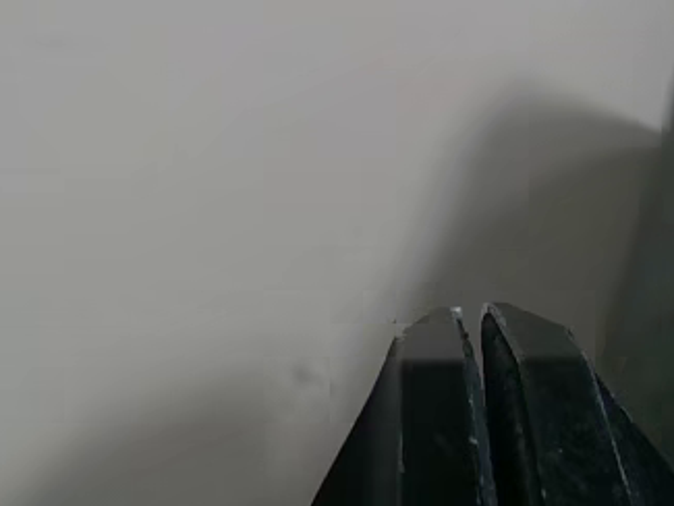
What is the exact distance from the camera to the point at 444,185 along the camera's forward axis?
0.152m

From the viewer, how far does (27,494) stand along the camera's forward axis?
114 mm

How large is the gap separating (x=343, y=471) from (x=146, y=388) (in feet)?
0.204

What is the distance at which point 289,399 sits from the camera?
0.421 feet

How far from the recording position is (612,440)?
0.220 feet

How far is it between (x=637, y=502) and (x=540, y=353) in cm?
1.8

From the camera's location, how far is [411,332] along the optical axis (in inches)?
3.33

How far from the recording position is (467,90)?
16.3cm

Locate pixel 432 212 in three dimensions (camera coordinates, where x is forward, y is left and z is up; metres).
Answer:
(0.149, -0.017, 0.007)

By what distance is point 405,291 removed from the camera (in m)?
0.141

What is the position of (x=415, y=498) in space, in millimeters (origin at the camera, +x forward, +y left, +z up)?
(63, -6, -19)

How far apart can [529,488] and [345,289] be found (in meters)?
0.078

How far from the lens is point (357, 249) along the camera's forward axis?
14.3 cm

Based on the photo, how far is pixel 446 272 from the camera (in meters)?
0.143

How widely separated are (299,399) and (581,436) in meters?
0.067

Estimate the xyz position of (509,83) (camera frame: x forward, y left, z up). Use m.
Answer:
(0.165, -0.035, 0.034)
